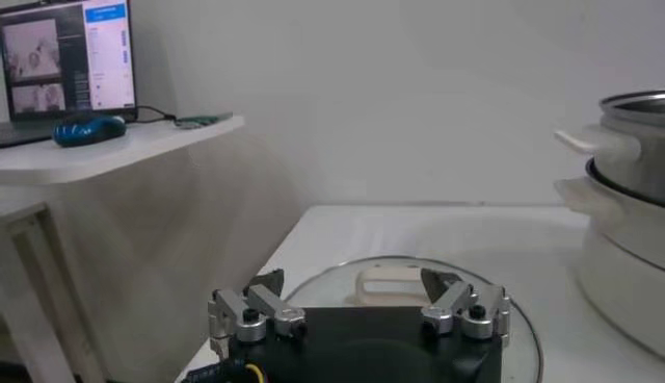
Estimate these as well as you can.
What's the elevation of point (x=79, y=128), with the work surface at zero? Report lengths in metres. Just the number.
0.236
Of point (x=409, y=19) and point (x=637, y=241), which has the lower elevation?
point (x=637, y=241)
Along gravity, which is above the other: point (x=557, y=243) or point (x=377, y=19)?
point (x=377, y=19)
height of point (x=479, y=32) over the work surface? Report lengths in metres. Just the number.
0.316
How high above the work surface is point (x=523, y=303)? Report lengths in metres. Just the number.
0.000
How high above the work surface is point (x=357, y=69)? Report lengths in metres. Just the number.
0.275
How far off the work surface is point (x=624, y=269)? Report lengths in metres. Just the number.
0.075
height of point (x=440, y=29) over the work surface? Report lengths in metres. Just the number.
0.327
